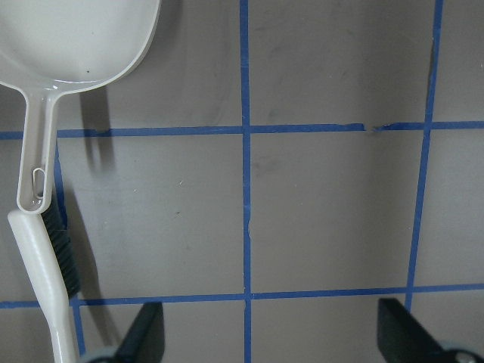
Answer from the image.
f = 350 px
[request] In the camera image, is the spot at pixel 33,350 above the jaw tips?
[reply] No.
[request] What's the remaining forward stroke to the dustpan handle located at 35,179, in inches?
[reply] Around 8.7 inches forward.
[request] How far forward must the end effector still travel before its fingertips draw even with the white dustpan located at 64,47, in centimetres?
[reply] Still 27.4 centimetres.
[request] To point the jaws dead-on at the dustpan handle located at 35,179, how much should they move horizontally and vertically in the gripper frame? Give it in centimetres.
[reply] You'd move 23.6 centimetres left and 4.0 centimetres up.
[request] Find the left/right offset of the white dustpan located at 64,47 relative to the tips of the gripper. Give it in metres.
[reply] 0.226 metres left, approximately.
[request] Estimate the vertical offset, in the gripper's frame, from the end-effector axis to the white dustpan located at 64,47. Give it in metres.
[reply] Go 0.194 metres up.
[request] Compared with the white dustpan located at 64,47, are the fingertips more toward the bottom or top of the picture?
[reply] The fingertips are nearer the bottom of the picture than the white dustpan located at 64,47.
